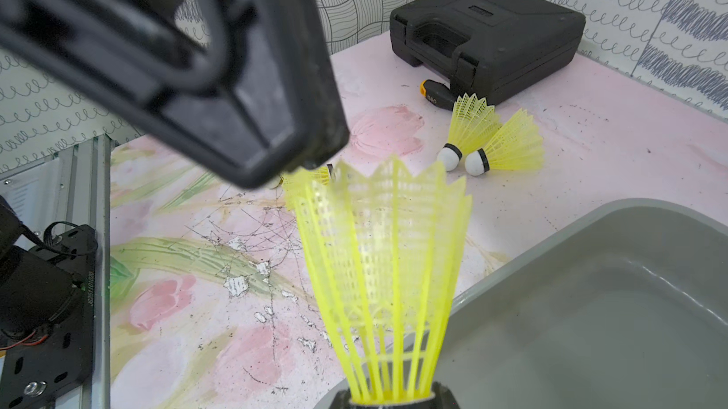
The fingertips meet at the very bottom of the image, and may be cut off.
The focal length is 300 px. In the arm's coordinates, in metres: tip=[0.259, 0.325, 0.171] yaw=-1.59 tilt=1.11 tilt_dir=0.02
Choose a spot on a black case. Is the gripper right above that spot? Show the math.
Black case: at (488, 37)
Spot straight below the gripper: (390, 406)
Gap right in the picture ≈ 0.123 m
Gap up in the picture ≈ 0.422 m
Picture right, in the arm's axes = (cos(yaw), sin(yaw)) = (cos(-1.59), sin(-1.59)) = (-0.019, -1.000)
Picture up, in the arm's axes = (-sin(yaw), cos(yaw)) = (1.000, -0.019)
Move = gap right · picture right + gap up · picture up = 0.123 · (-0.019, -1.000) + 0.422 · (1.000, -0.019) = (0.420, -0.131) m
Target = tip + move = (0.259, 0.325) + (0.420, -0.131) = (0.679, 0.194) m
Length of the move = √(0.420² + (-0.131)²) = 0.440 m
Lined up (within 0.02 m)? 0.440 ≥ 0.02, so no
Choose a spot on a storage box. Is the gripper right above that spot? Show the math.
Storage box: at (612, 345)
Spot straight below the gripper: (390, 406)
Gap right in the picture ≈ 0.167 m
Gap up in the picture ≈ 0.063 m
Picture right, in the arm's axes = (cos(yaw), sin(yaw)) = (cos(-1.59), sin(-1.59)) = (-0.019, -1.000)
Picture up, in the arm's axes = (-sin(yaw), cos(yaw)) = (1.000, -0.019)
Move = gap right · picture right + gap up · picture up = 0.167 · (-0.019, -1.000) + 0.063 · (1.000, -0.019) = (0.060, -0.168) m
Target = tip + move = (0.259, 0.325) + (0.060, -0.168) = (0.319, 0.157) m
Length of the move = √(0.060² + (-0.168)²) = 0.178 m
Lined up (within 0.02 m)? 0.178 ≥ 0.02, so no
